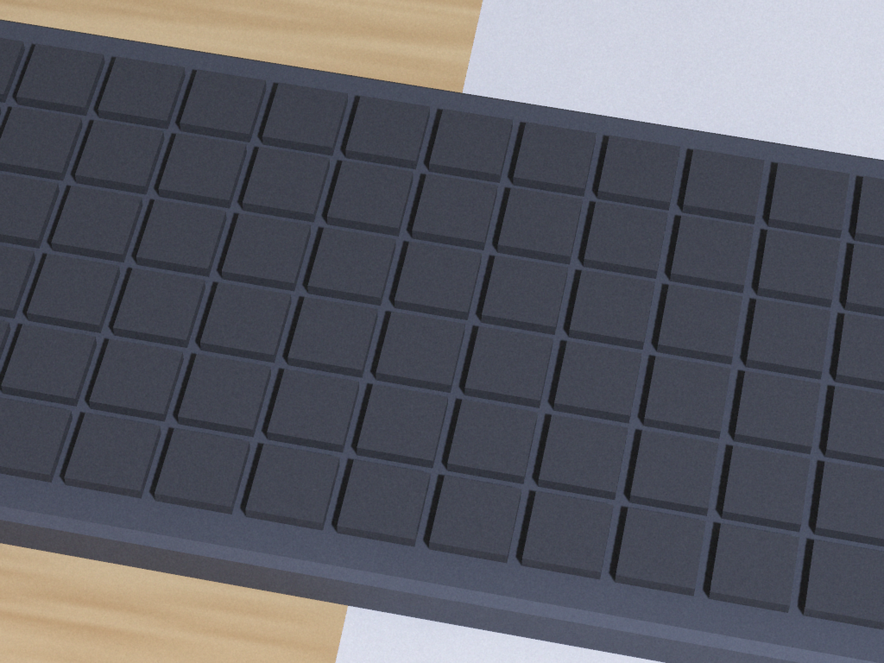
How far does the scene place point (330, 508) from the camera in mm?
541

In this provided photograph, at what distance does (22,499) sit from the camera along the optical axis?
54.1 cm

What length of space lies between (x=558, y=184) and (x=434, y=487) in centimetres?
8.1

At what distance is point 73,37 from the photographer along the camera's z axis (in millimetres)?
612

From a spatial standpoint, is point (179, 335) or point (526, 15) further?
point (526, 15)

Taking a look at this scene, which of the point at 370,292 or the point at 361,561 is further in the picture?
the point at 370,292

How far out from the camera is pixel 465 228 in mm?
578

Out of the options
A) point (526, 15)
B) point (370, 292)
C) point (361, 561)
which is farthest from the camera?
point (526, 15)

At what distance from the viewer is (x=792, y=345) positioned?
0.56 metres

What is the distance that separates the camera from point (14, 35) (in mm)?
612

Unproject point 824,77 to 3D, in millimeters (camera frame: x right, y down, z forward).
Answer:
(91, -60, 626)

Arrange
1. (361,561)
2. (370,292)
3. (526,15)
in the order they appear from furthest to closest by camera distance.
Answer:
(526,15)
(370,292)
(361,561)

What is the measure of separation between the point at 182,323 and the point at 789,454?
0.429 ft

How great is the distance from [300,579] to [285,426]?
33 millimetres

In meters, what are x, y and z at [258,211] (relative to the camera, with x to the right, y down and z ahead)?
(-0.040, -0.026, 0.583)

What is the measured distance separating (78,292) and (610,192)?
0.388 ft

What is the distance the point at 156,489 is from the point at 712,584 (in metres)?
0.11

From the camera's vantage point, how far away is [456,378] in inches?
22.01

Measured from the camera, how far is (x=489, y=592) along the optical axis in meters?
0.53

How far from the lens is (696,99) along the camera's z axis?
0.62 meters

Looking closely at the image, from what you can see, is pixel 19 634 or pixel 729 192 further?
pixel 729 192

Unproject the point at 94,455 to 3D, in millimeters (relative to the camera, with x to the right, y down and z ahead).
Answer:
(-71, 25, 544)

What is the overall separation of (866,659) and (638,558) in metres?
0.05
